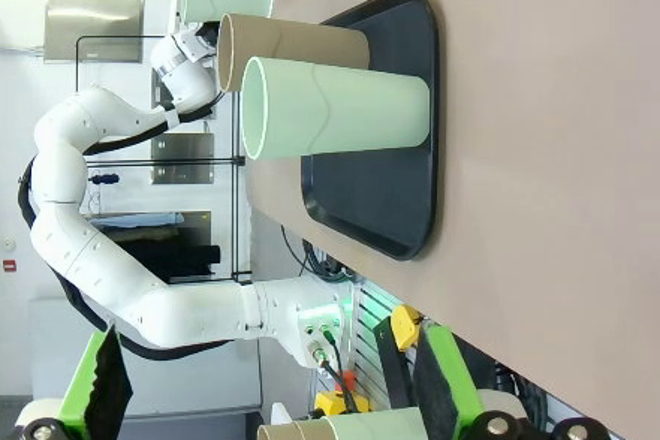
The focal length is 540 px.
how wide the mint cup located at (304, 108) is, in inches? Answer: About 2.8 inches.
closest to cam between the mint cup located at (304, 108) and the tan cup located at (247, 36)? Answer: The mint cup is the nearer one.
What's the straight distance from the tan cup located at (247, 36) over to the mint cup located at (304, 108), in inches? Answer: Close to 6.1 inches.
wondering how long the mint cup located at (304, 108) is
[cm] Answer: Approximately 17.1 centimeters.
